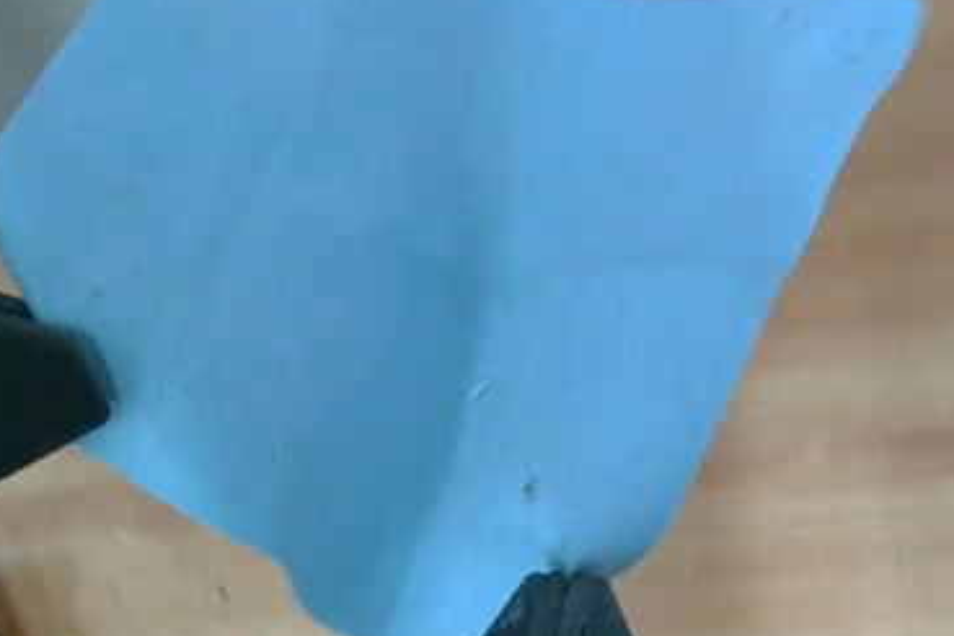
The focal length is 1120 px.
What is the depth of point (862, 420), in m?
0.292
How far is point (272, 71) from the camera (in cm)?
14.9
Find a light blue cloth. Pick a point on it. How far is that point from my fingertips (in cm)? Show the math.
Where the fingertips would meet: pixel (568, 603), depth ≈ 14.9 cm
Light blue cloth: pixel (433, 283), depth ≈ 15.9 cm
Ahead = object depth − fingertip depth = 15.9 − 14.9 = 1.0 cm
Right of the fingertips ≈ -2.0 cm
Down from the fingertips ≈ -4.4 cm
Total distance = √(ahead² + right² + down²) = √(1.0² + (-2.0)² + (-4.4)²) = 4.9 cm
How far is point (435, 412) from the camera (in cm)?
15.9
